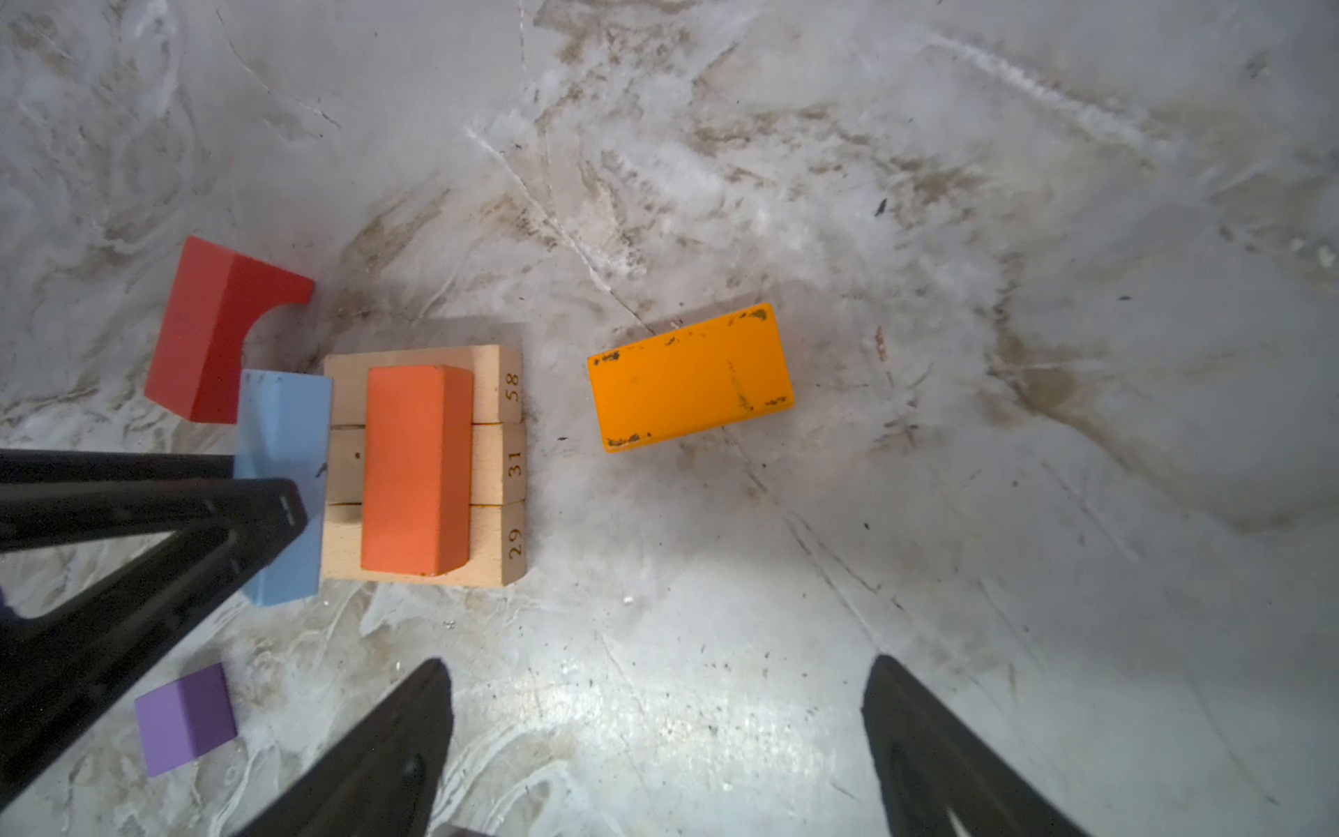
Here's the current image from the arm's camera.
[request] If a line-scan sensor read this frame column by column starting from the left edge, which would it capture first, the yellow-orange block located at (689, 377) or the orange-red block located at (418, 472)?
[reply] The orange-red block
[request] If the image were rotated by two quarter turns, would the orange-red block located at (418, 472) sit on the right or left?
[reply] Right
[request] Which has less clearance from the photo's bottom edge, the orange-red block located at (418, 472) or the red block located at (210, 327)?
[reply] The orange-red block
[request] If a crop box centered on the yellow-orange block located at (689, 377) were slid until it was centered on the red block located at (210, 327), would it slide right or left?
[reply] Left
